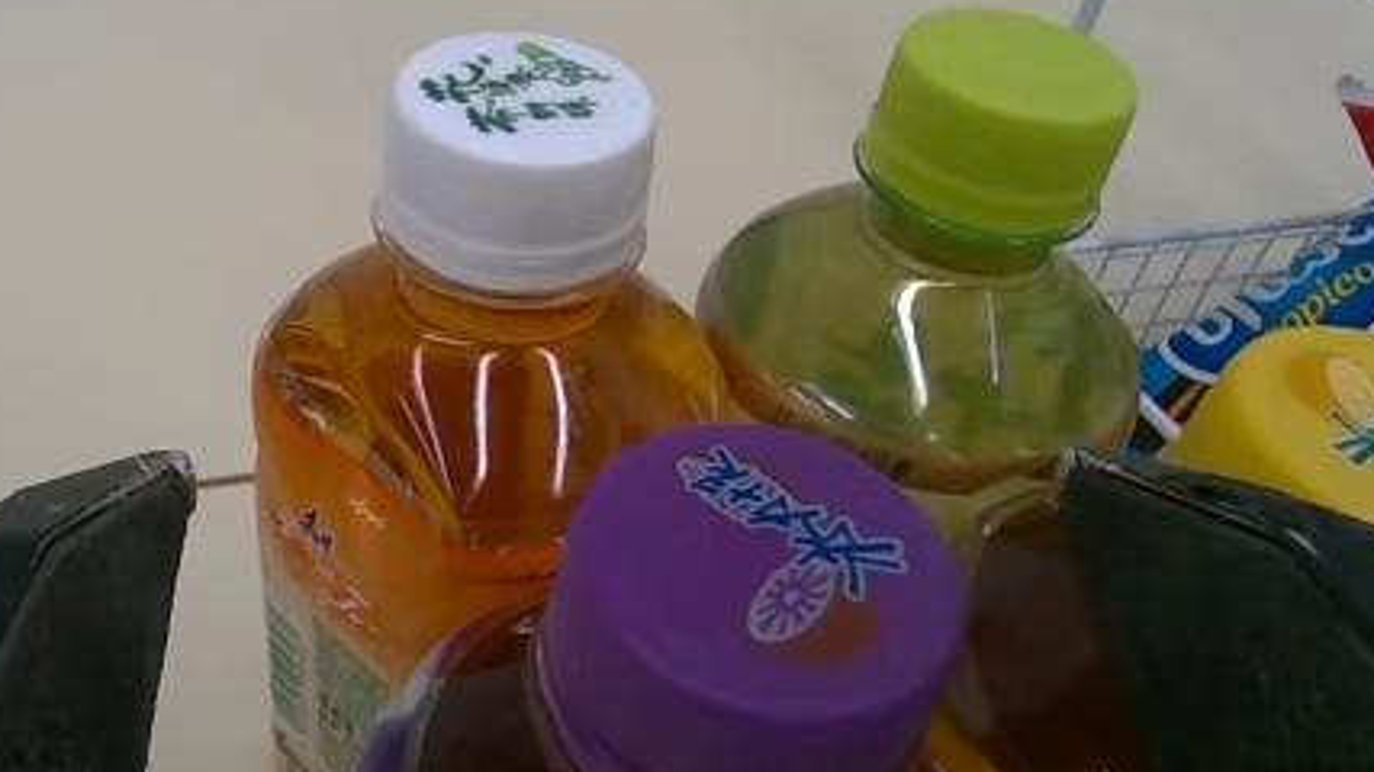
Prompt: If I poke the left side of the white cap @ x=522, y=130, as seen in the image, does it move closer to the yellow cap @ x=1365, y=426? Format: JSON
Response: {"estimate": "yes"}

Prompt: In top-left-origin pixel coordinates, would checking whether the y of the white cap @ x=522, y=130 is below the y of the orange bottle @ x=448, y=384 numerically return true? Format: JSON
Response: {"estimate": "yes"}

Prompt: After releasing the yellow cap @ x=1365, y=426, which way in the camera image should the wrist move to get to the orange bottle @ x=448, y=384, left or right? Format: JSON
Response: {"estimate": "left"}

